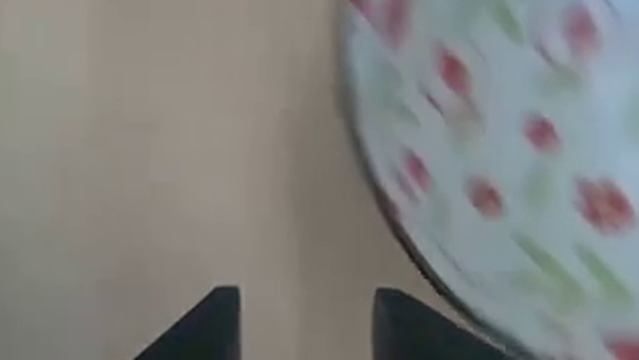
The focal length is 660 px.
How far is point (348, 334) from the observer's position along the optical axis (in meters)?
0.162

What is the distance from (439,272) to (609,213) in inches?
1.72

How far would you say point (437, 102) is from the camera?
17.6 centimetres

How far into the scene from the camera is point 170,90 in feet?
0.552

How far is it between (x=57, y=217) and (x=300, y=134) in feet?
0.212

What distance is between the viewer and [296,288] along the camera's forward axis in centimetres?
16.3

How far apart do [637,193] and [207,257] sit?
4.21 inches

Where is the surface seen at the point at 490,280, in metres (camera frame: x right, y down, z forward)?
(0.042, 0.026, 0.171)

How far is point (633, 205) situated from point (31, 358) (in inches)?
5.94

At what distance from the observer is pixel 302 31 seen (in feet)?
0.586

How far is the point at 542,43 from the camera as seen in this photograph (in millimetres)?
173

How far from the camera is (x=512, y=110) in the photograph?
0.177 metres

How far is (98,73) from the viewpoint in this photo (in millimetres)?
166

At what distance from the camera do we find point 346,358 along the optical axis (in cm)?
16.1

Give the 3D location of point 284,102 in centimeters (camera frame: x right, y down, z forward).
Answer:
(-1.0, -2.0, 17.3)

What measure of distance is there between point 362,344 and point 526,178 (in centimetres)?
6.0

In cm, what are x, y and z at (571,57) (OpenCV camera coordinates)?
(6.2, -3.0, 17.4)
